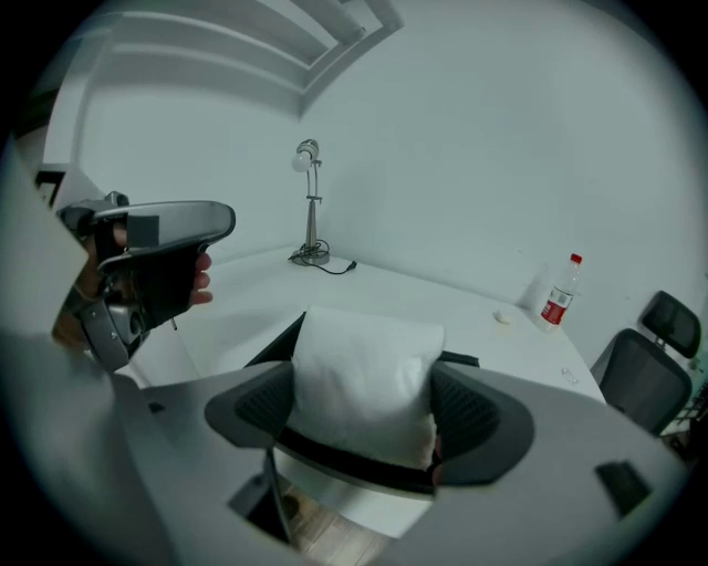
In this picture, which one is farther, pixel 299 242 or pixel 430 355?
pixel 299 242

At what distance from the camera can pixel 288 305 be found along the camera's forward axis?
36.7 centimetres

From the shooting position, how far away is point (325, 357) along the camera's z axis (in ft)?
0.270

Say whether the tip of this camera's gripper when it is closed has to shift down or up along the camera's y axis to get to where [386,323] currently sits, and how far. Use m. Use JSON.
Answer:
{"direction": "up", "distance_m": 0.030}

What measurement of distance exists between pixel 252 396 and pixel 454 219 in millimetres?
611

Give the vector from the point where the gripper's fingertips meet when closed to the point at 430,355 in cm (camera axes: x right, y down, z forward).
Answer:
(4.4, -1.5, -2.9)

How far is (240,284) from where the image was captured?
0.428 meters

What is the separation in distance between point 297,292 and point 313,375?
373 millimetres

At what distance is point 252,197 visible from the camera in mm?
620

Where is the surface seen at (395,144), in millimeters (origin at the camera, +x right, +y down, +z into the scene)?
(132, -487, 491)

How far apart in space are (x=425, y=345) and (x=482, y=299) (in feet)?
1.779

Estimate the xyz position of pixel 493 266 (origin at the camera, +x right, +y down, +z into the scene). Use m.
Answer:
(0.446, -0.045, 0.461)

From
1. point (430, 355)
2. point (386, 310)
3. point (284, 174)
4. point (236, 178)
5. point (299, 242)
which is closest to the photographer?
point (430, 355)

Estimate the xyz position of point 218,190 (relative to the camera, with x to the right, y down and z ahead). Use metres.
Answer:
(-0.543, -0.350, 0.488)

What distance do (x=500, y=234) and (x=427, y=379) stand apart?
1.881ft

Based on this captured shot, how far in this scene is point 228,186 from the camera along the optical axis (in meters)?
0.515

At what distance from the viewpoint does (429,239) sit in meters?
0.546

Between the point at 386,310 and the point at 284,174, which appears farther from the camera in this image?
the point at 284,174

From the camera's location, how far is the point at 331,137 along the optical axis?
23.57 inches

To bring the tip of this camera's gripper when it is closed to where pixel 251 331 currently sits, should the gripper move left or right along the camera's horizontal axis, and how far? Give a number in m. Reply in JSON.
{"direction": "left", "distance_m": 0.195}

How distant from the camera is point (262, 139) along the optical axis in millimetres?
550

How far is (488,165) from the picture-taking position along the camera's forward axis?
1.222 ft

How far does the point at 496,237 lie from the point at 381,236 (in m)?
0.404

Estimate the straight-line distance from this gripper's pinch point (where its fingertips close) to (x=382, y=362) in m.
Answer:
0.040

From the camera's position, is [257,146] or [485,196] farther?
[257,146]

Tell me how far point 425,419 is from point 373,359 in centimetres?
4.1

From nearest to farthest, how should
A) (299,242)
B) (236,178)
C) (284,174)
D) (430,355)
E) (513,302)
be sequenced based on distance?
(430,355), (513,302), (236,178), (284,174), (299,242)
